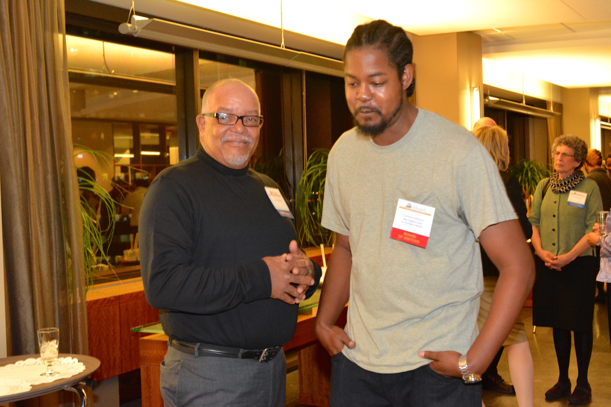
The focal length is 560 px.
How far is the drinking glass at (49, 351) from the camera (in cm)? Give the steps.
Endpoints: (47, 327), (51, 376)
Actual size ≈ 18.0 cm
Size in the image = sqrt((51 - 47)^2 + (376 - 327)^2) = 49 px
Distance = focal length * actual size / size in the image = 560 * 18.0 / 49 = 205.7 cm
